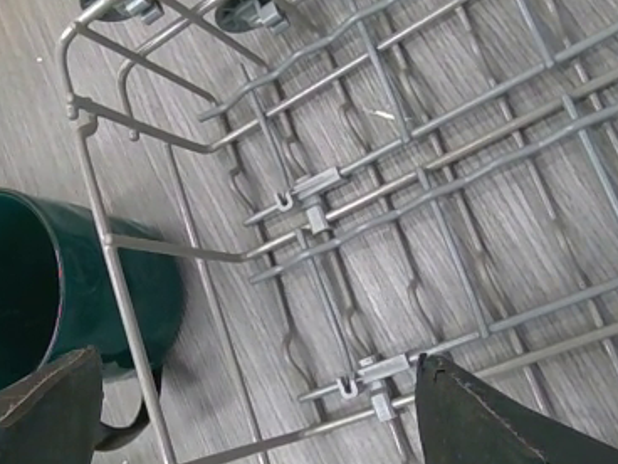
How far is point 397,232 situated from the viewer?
0.912ft

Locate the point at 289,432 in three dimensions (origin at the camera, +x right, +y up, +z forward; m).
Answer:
(-0.008, -0.087, 0.279)

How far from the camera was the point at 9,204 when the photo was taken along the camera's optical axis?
27.4 centimetres

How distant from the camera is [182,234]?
0.33 m

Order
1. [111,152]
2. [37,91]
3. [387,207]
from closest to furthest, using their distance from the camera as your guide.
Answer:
[387,207], [111,152], [37,91]

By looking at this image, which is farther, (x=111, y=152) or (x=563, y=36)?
(x=111, y=152)

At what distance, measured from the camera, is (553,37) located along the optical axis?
0.26 meters

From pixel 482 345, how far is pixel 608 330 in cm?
4.5

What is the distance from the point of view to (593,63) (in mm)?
256

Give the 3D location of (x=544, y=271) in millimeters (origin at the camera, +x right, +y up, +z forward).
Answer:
(89, -15, 253)

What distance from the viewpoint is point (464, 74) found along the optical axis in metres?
0.28

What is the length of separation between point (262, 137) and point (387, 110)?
61 millimetres

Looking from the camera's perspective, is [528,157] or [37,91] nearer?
[528,157]

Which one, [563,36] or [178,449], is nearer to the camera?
[563,36]

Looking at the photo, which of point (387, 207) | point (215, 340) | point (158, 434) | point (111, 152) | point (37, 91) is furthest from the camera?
point (37, 91)

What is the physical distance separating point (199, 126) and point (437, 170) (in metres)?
0.12

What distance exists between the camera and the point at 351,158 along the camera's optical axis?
0.966 feet

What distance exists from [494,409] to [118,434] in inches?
7.64

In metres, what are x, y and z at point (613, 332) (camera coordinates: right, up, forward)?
(0.109, -0.036, 0.239)

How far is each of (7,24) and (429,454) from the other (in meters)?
0.38

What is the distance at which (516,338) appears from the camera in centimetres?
25.3

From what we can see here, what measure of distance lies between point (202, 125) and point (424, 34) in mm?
115

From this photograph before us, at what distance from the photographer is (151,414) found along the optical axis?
211mm
